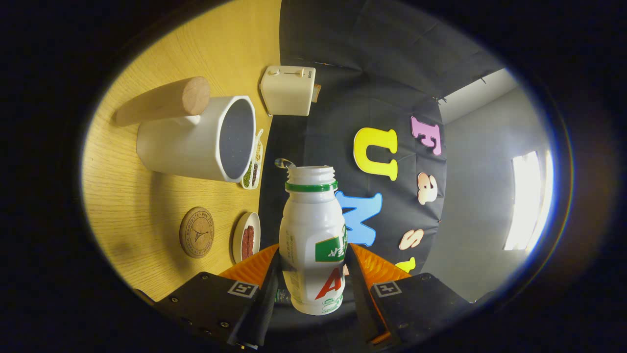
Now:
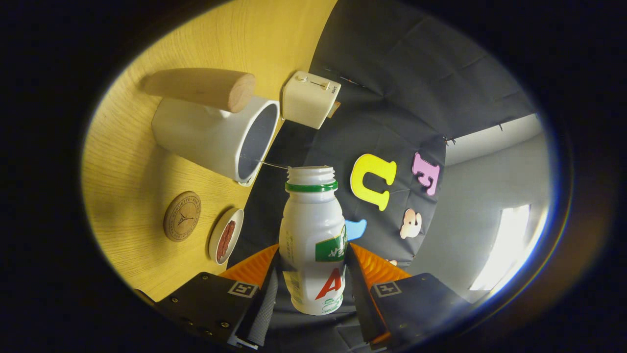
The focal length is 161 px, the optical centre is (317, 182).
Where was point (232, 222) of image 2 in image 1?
[250, 227]
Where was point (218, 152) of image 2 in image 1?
[199, 158]
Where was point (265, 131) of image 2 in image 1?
[244, 128]
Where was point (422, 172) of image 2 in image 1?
[423, 134]
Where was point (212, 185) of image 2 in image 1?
[217, 194]
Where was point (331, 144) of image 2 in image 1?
[325, 127]
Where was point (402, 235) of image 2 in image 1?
[421, 201]
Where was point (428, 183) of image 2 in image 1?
[432, 144]
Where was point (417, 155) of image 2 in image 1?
[413, 118]
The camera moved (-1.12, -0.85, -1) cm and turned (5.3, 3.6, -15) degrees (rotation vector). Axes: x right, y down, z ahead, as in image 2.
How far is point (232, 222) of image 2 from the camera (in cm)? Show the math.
Match in image 1: (250, 227)
Lens distortion: too large to triangulate
Estimated depth ≈ 40.4 cm
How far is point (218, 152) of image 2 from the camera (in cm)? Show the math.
Match in image 1: (199, 158)
Lens distortion: too large to triangulate
Estimated depth ≈ 10.2 cm
